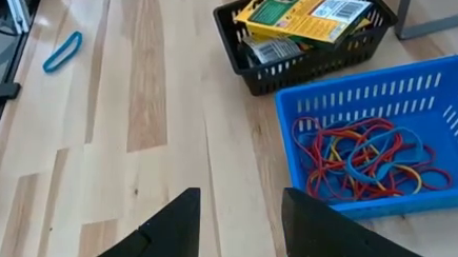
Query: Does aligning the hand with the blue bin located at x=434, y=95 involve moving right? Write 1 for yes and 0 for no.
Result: 1
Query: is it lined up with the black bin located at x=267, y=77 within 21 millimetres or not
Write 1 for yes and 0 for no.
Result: 0
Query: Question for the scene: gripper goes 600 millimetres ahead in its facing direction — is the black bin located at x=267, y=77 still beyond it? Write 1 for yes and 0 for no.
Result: 0
